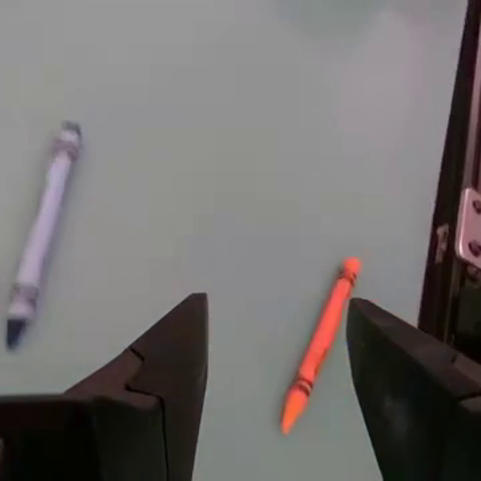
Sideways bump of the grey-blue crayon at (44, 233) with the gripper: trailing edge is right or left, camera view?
right
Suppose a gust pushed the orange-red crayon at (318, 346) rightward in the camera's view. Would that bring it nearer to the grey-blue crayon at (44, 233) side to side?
no
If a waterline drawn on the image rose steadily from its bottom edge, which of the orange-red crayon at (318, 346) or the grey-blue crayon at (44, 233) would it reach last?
the grey-blue crayon
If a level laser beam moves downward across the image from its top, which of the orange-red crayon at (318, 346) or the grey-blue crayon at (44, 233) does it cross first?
the grey-blue crayon
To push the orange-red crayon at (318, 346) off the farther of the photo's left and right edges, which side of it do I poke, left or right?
right
